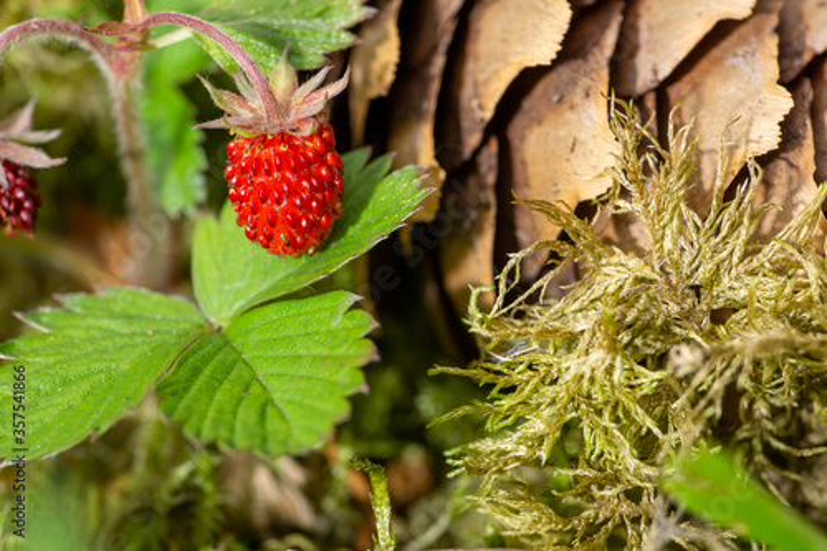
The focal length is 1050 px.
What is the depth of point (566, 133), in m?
0.103
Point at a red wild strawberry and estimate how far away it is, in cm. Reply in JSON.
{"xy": [283, 162], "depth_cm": 9.8}
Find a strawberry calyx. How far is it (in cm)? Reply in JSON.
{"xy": [286, 103], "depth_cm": 9.9}
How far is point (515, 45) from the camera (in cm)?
10.5
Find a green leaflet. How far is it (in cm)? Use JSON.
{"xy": [277, 277], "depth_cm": 10.9}
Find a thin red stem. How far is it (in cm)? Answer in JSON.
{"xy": [230, 48], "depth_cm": 9.8}
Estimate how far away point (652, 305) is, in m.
0.098
